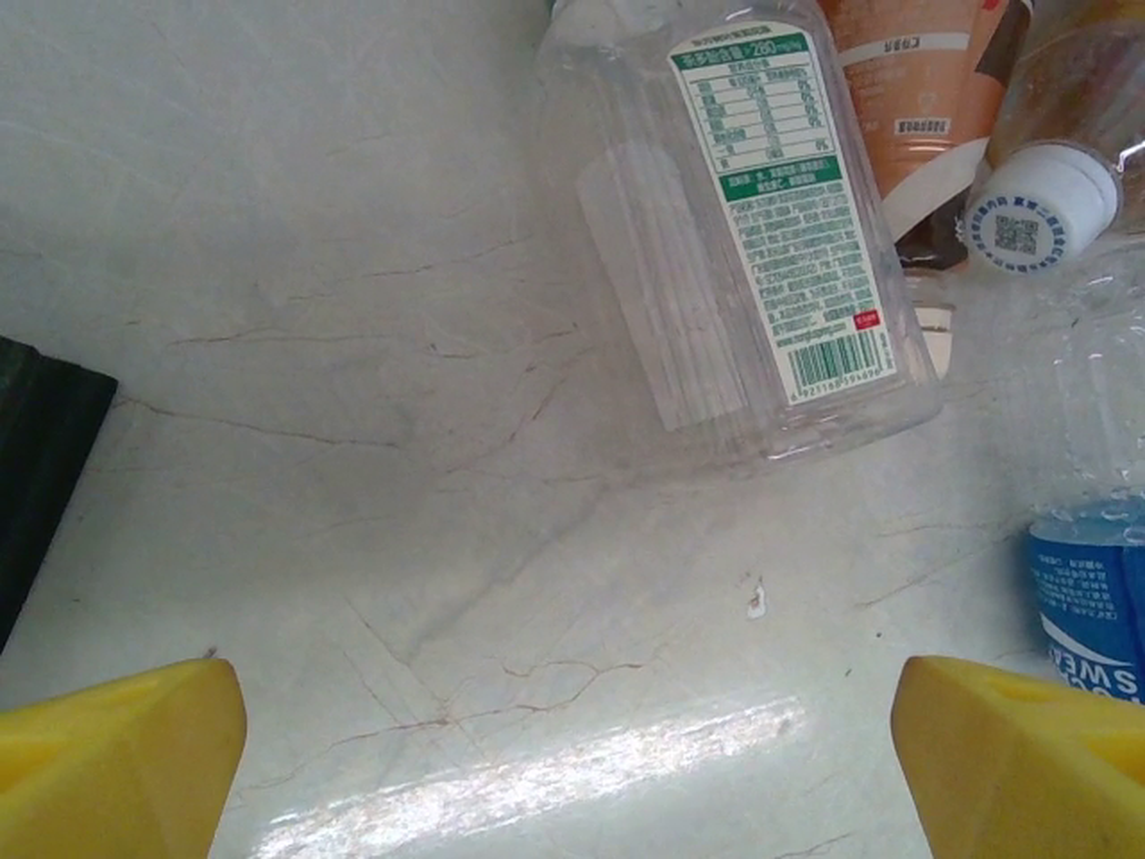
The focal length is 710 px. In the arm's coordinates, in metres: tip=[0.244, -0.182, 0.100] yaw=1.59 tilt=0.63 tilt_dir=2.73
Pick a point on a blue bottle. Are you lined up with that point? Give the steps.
Blue bottle: pixel (1094, 600)
Going straight down, the gripper lands at: (466, 612)
Error right in the image ~ 0.158 m
Error up in the image ~ 0.001 m
Image right, in the arm's axes = (cos(yaw), sin(yaw)) = (cos(1.59), sin(1.59)) = (-0.019, 1.000)
Image up, in the arm's axes = (-sin(yaw), cos(yaw)) = (-1.000, -0.019)
Move = error right * image right + error up * image up = 0.158 * (-0.019, 1.000) + 0.001 * (-1.000, -0.019) = (-0.004, 0.158) m
Goal = tip + move = (0.244, -0.182) + (-0.004, 0.158) = (0.240, -0.024) m
Distance to move = sqrt((-0.004)**2 + 0.158**2) = 0.158 m
Lined up (within 0.02 m)? 0.158 >= 0.02, so no
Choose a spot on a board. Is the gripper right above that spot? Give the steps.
Board: pixel (36, 448)
Going straight down, the gripper lands at: (466, 612)
Error right in the image ~ -0.086 m
Error up in the image ~ 0.037 m
Image right, in the arm's axes = (cos(yaw), sin(yaw)) = (cos(1.59), sin(1.59)) = (-0.019, 1.000)
Image up, in the arm's axes = (-sin(yaw), cos(yaw)) = (-1.000, -0.019)
Move = error right * image right + error up * image up = -0.086 * (-0.019, 1.000) + 0.037 * (-1.000, -0.019) = (-0.035, -0.087) m
Goal = tip + move = (0.244, -0.182) + (-0.035, -0.087) = (0.209, -0.269) m
Distance to move = sqrt((-0.035)**2 + (-0.087)**2) = 0.094 m
Lined up (within 0.02 m)? 0.094 >= 0.02, so no
